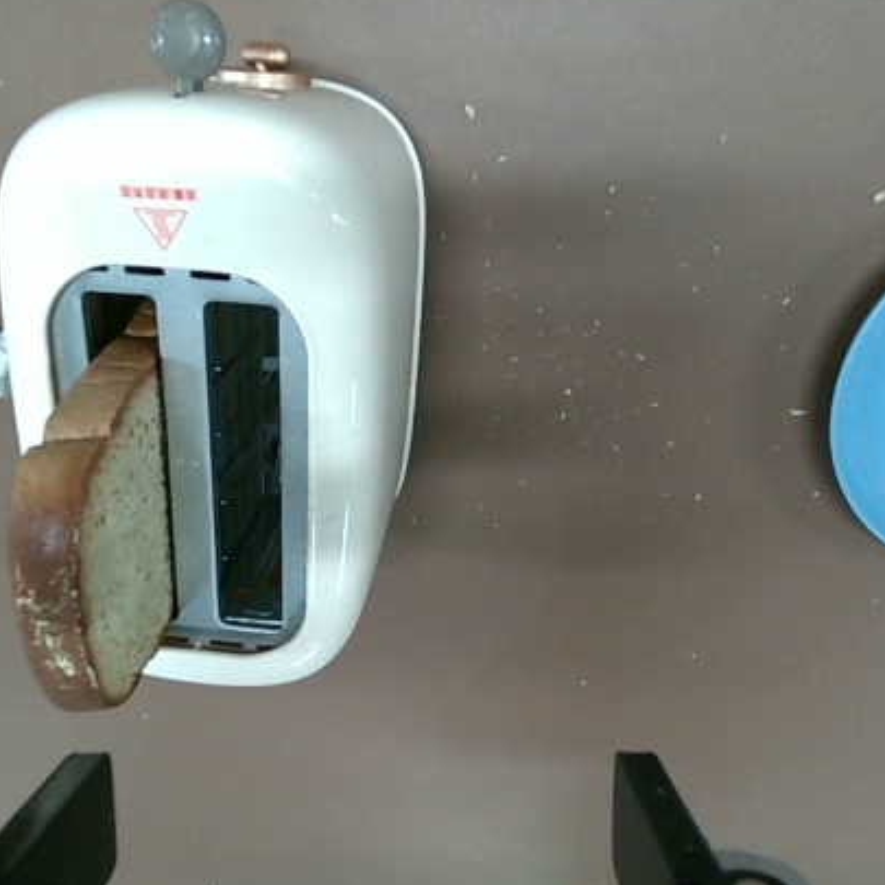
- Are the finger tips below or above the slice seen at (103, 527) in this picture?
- below
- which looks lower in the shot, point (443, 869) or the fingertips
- point (443, 869)
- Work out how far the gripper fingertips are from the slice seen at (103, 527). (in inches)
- approx. 4.9 in
